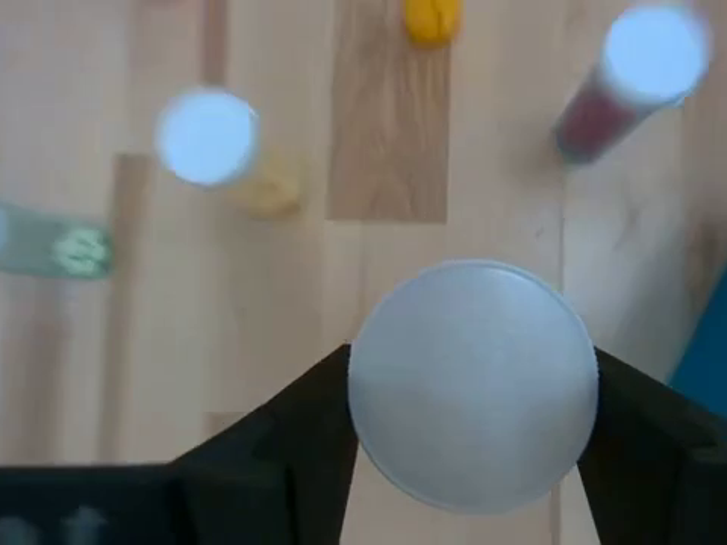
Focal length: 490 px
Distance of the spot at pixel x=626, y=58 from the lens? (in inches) Roughly 4.9 inches from the viewpoint.
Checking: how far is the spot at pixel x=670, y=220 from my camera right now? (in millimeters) 177 millimeters or so.
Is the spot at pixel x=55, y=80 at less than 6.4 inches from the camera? No
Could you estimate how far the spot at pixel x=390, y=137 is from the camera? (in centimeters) Maybe 19.3 centimeters.
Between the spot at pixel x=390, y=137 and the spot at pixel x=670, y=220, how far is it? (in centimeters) They're about 11.1 centimeters apart.
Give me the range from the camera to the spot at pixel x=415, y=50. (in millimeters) Approximately 195 millimeters.
